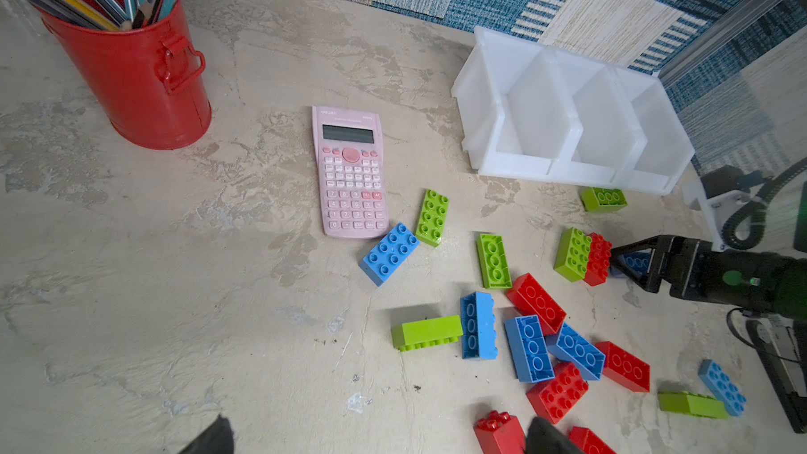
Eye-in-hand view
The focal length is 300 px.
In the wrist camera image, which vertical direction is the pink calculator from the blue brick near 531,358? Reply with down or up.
up
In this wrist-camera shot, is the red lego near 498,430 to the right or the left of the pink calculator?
right
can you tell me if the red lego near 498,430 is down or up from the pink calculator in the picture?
down
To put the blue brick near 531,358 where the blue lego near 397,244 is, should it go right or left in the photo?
left
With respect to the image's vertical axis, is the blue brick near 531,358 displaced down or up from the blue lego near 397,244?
down
